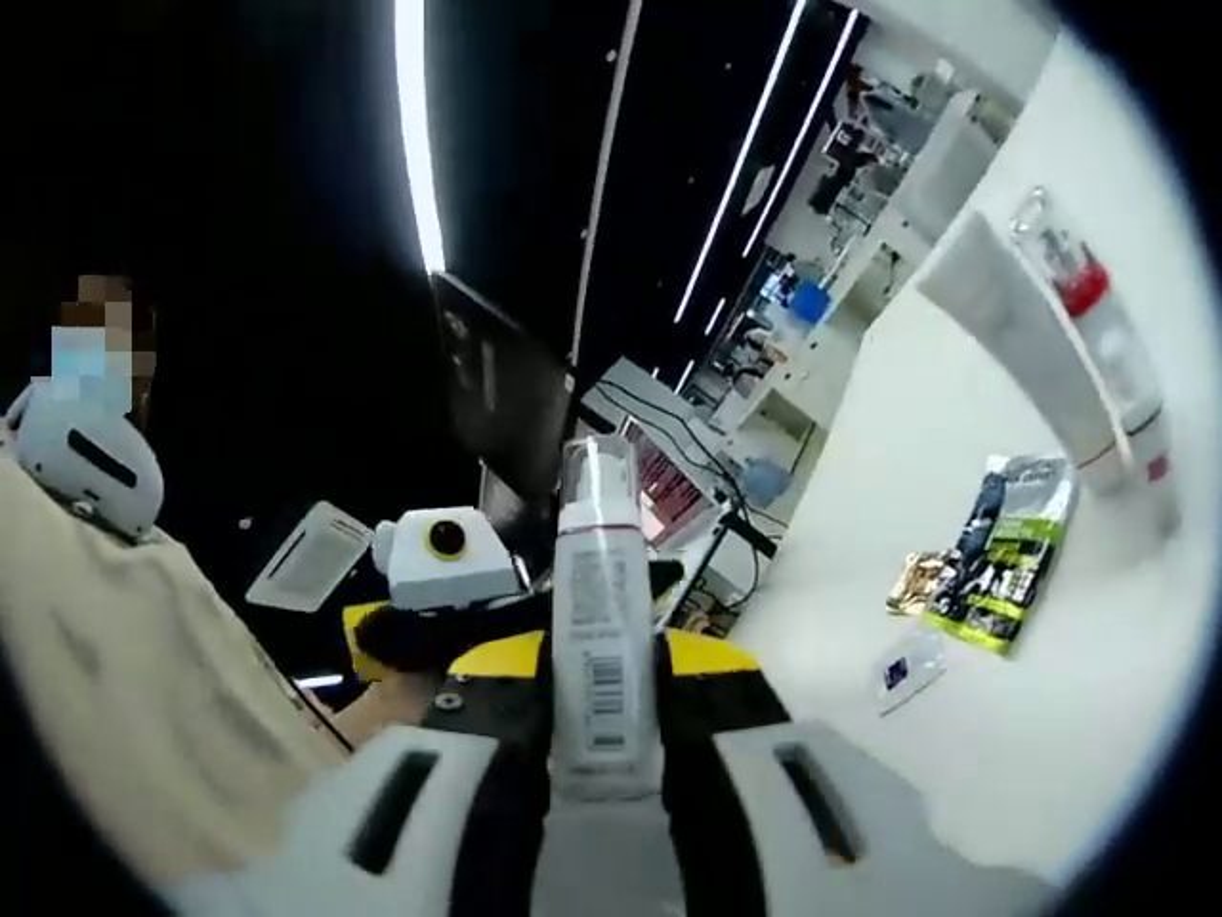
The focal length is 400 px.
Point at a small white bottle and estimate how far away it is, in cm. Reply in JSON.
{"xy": [604, 744], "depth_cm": 8.1}
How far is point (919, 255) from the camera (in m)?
1.488
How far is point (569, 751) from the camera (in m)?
0.080
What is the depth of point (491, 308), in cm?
57.5
